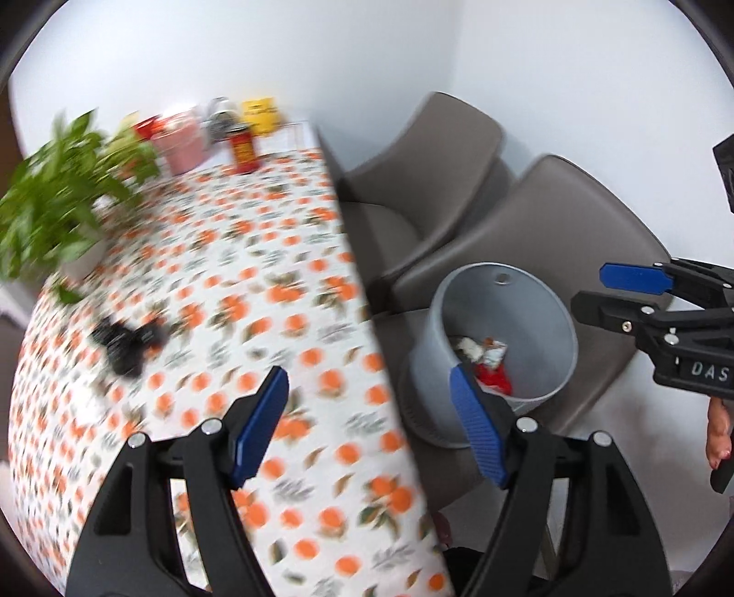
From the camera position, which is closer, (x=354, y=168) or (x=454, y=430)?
(x=454, y=430)

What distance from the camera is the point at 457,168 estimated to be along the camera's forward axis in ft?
1.94

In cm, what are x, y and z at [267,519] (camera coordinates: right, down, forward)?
(-9.3, 20.1, 18.6)

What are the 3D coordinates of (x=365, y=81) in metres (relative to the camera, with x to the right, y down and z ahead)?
(-0.012, -0.705, 0.720)

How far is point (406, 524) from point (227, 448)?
0.681 ft

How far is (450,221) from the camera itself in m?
0.58

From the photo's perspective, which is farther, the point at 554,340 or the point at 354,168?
the point at 354,168

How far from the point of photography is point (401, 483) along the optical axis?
0.702ft

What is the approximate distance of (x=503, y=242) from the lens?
54.2 cm

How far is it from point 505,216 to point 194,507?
0.62 m

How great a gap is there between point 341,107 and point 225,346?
846 mm

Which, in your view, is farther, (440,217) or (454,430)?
(440,217)

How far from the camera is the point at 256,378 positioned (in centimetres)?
27.1

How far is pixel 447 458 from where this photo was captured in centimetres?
46.8

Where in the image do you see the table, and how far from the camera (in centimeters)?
[256, 294], 33.8 centimeters

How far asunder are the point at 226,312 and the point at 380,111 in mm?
853

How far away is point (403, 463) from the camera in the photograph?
0.23 m

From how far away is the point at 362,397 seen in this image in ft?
0.87
